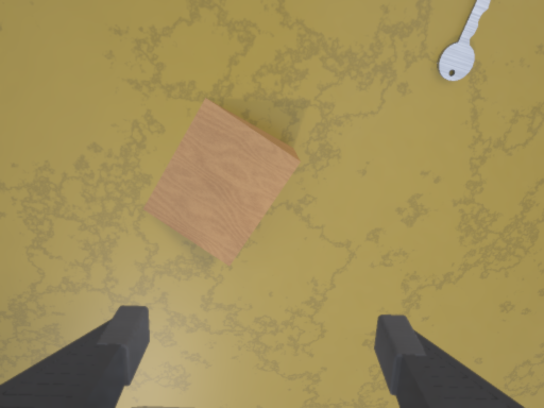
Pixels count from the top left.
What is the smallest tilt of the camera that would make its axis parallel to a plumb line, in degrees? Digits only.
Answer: 29
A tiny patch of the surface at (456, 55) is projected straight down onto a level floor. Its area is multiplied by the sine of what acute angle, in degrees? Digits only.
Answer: 90
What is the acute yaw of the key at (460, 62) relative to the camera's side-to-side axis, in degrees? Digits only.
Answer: 82
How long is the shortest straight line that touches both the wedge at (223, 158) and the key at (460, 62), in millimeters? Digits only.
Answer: 98
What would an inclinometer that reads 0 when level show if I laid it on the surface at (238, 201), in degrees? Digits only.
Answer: 20
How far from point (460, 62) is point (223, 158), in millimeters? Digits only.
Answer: 151
